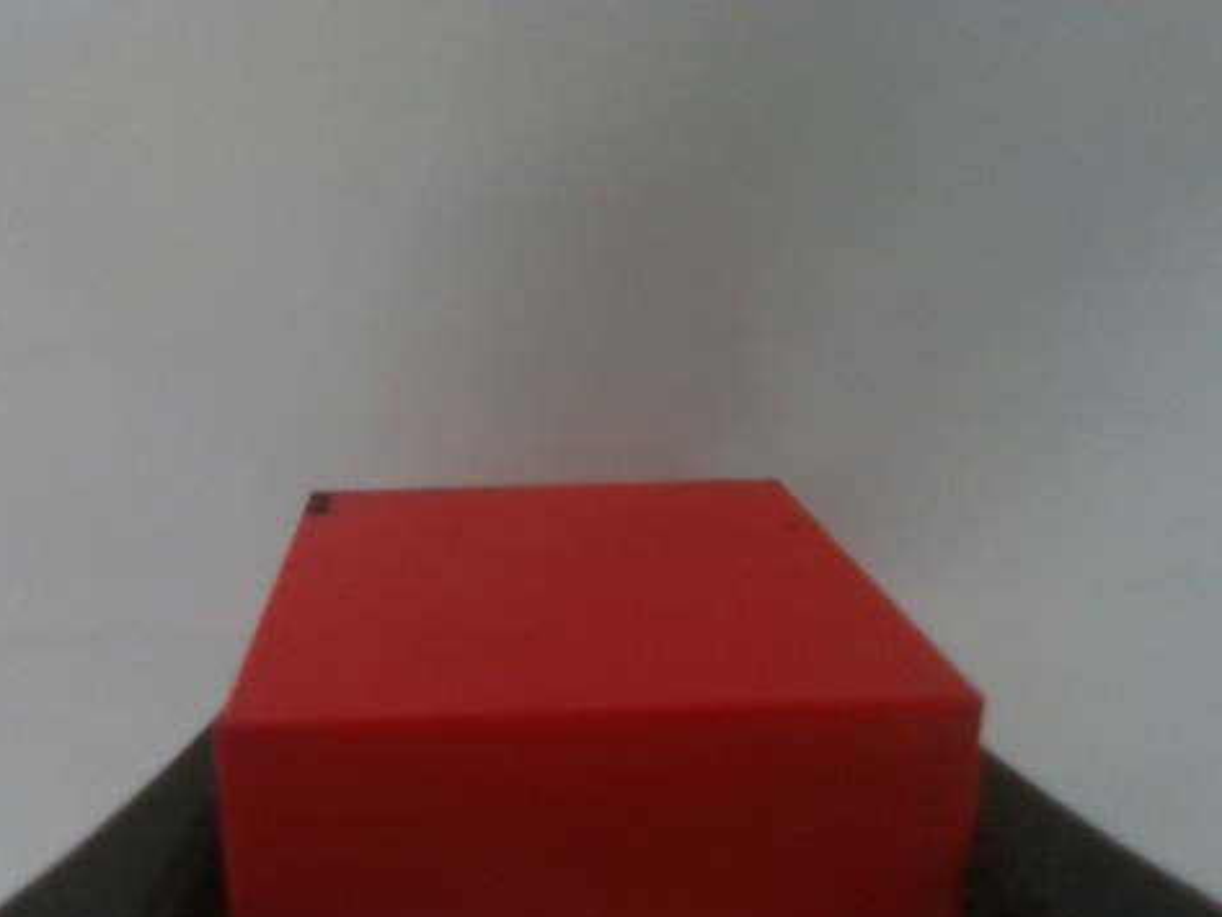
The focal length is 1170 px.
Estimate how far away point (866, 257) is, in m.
0.151
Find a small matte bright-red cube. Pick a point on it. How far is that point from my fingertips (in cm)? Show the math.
Where the fingertips would meet: at (562, 770), depth ≈ 11.9 cm
Small matte bright-red cube: at (603, 719), depth ≈ 8.0 cm
Forward = object depth − fingertip depth = 8.0 − 11.9 = -3.9 cm
Right of the fingertips ≈ 0.1 cm
Down from the fingertips ≈ -1.4 cm
Distance = √(forward² + right² + down²) = √((-3.9)² + 0.1² + (-1.4)²) = 4.1 cm
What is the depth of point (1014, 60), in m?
0.146
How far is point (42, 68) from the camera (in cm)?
13.9
